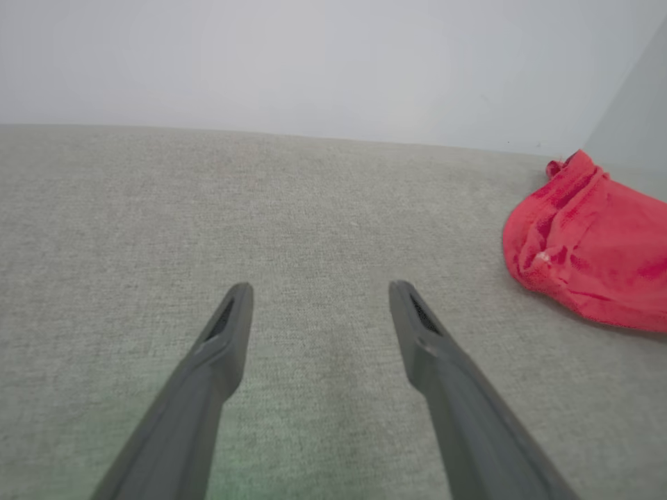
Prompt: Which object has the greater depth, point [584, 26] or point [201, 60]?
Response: That's point [584, 26].

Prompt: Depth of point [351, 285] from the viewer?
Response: It's about 17.5 centimeters away.

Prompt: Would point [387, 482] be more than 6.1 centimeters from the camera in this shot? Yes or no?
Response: yes

